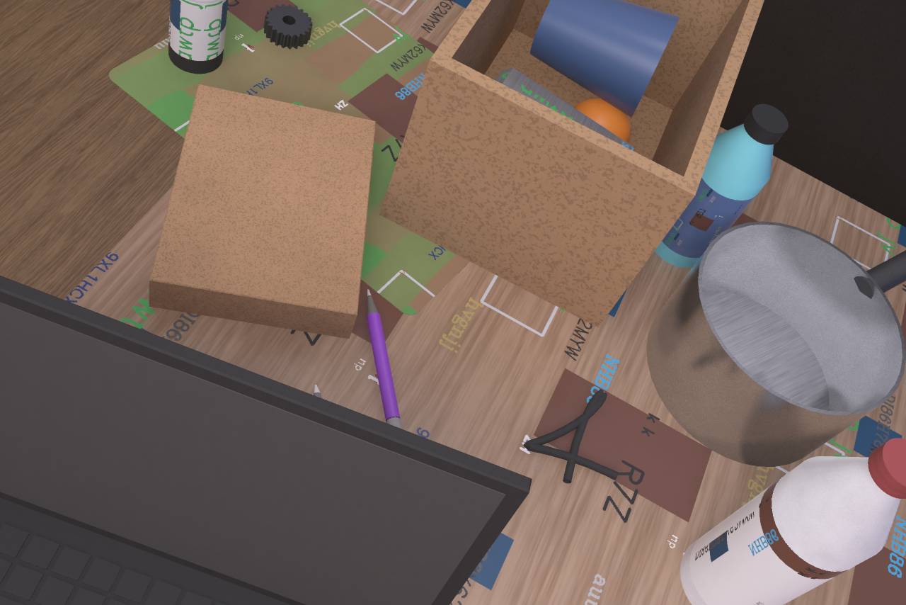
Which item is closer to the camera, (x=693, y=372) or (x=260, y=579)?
(x=260, y=579)

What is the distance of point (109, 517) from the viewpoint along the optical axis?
1.826 ft

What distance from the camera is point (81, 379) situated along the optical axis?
1.522 ft

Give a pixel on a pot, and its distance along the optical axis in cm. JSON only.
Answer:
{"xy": [782, 338], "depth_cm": 82.0}

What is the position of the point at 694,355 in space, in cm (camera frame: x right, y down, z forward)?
(17.7, 3.9, 70.6)

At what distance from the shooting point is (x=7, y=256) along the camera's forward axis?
1713 mm

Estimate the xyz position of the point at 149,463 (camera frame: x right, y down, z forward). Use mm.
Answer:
(-159, 85, 504)

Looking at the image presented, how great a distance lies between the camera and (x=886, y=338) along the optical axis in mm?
743

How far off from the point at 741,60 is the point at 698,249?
0.163 meters

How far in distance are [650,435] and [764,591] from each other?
15.8cm

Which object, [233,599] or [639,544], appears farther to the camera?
[639,544]

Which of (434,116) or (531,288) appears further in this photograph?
(531,288)

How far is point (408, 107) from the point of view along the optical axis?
0.858 metres

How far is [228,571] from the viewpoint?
57.0 cm

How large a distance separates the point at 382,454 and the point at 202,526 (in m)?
0.149

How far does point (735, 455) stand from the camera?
0.736 meters

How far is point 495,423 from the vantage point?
0.704 metres

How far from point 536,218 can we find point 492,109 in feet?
0.321
